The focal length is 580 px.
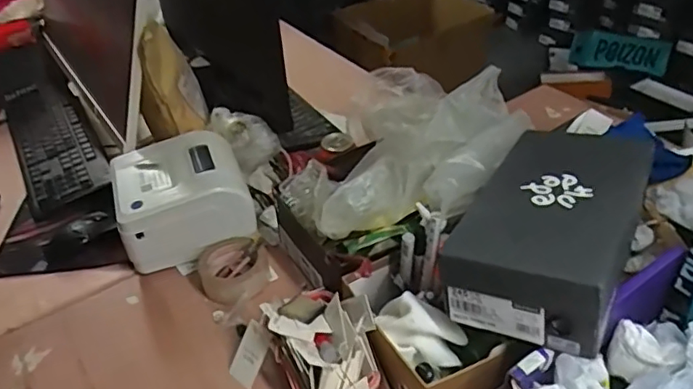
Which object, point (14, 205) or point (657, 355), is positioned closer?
point (657, 355)

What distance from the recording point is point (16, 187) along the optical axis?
3.299ft

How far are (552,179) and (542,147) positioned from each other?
80 millimetres

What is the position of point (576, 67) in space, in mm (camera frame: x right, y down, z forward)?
(1020, -562, 2566)

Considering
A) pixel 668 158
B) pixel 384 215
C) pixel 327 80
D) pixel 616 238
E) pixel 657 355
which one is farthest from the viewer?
pixel 327 80

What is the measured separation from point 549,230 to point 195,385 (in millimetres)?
481

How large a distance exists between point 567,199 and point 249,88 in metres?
0.66

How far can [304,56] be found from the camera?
3.636 ft

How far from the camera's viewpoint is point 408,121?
2.836 feet

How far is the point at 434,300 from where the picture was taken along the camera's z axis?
688 millimetres

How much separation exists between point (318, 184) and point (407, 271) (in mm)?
171

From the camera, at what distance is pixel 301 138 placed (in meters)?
1.09

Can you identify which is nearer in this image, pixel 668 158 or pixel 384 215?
pixel 384 215

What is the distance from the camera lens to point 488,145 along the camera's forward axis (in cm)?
77.1

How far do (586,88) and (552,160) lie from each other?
182.9cm

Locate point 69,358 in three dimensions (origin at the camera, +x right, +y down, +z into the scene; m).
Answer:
(-0.372, 0.220, 0.776)

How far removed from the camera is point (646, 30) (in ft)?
8.40

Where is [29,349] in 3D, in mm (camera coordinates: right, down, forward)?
(-434, 212, 792)

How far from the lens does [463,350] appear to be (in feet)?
2.20

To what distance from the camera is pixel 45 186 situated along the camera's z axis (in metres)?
1.01

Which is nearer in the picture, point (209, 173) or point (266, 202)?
point (209, 173)

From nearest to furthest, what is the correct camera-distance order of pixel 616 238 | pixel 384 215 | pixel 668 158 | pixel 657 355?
pixel 616 238 → pixel 657 355 → pixel 384 215 → pixel 668 158

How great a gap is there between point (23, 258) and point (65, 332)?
6.76 inches
